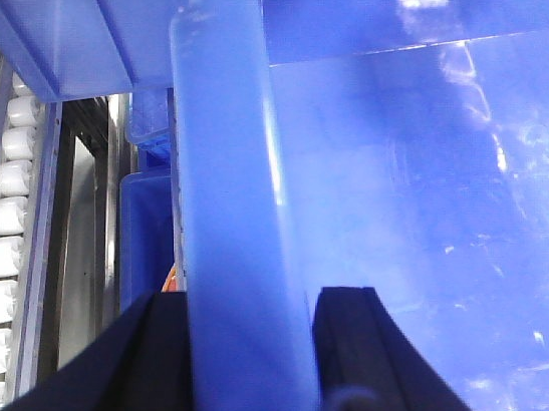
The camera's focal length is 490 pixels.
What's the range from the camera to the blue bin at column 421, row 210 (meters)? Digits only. 0.282
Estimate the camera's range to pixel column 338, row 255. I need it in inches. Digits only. 10.8
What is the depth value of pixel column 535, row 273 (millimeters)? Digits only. 275
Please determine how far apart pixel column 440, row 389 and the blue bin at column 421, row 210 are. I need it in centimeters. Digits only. 21.3
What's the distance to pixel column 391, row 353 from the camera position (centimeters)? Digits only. 8.7
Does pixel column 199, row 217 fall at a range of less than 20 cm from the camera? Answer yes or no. yes
